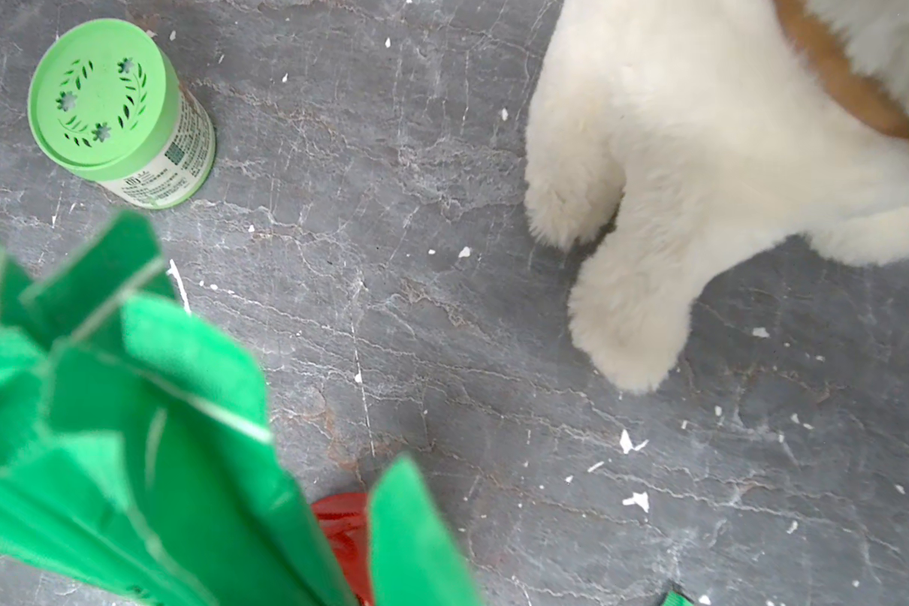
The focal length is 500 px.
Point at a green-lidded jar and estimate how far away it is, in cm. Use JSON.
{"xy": [119, 124], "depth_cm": 22.2}
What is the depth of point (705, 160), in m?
0.149
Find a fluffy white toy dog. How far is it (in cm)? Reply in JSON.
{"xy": [714, 130], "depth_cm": 14.5}
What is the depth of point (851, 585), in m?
0.212
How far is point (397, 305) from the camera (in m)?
0.248
